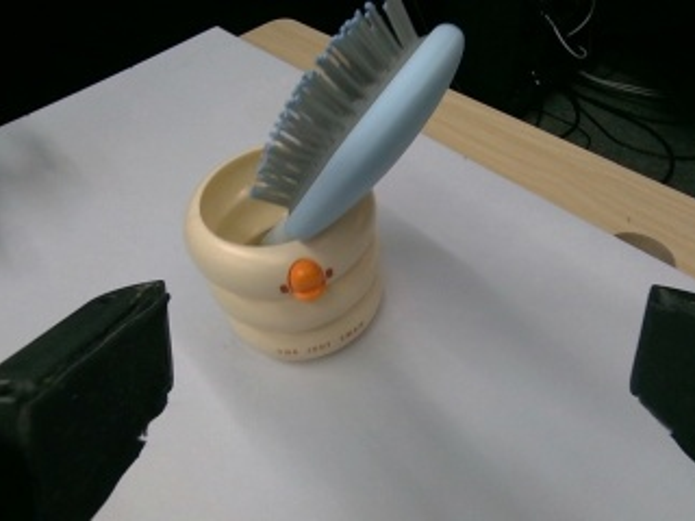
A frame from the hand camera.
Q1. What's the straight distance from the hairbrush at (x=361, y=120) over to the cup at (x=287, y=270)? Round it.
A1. 10 centimetres.

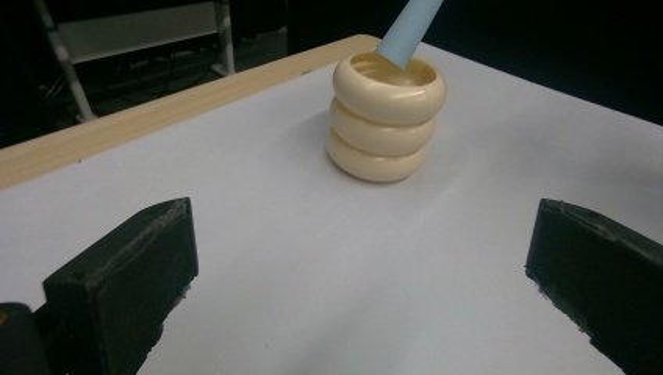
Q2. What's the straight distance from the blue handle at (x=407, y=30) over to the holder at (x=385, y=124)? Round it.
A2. 8 centimetres.

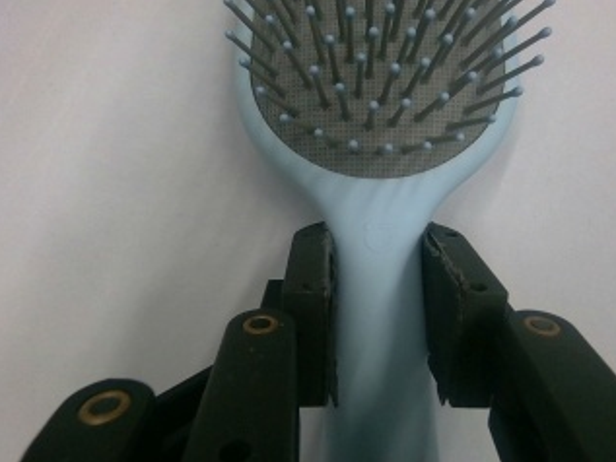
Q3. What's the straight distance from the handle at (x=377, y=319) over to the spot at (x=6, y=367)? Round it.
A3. 11 centimetres.

